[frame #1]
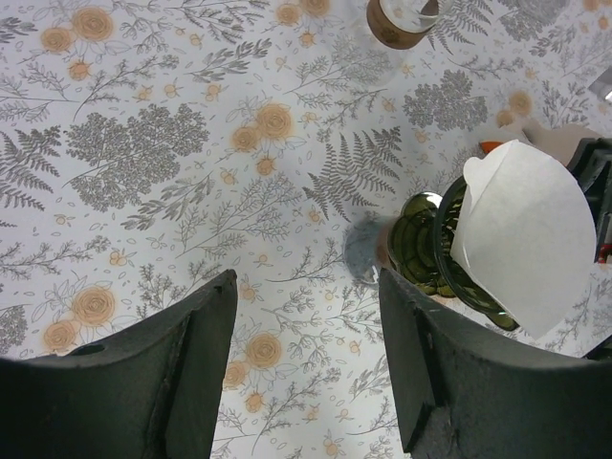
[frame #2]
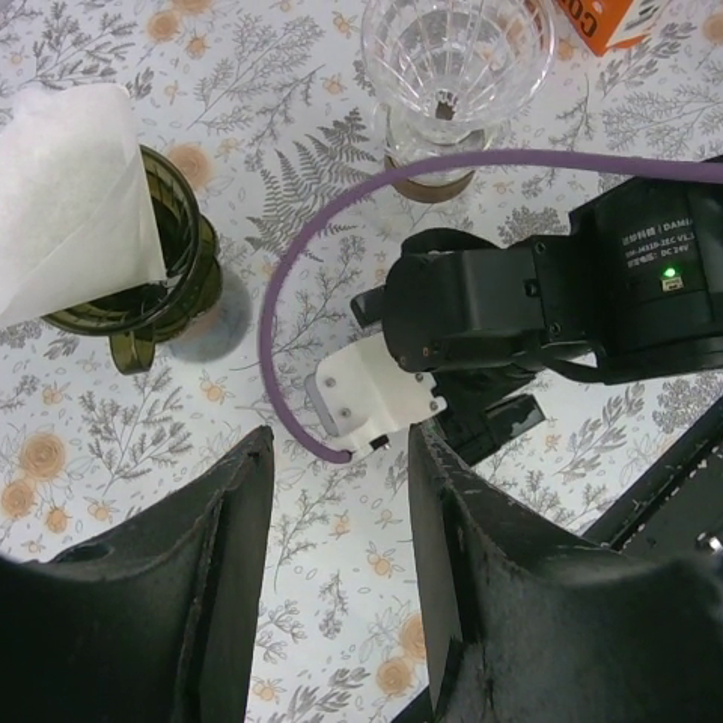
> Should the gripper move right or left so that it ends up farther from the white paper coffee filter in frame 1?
Left
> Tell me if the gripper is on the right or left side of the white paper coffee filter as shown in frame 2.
Right
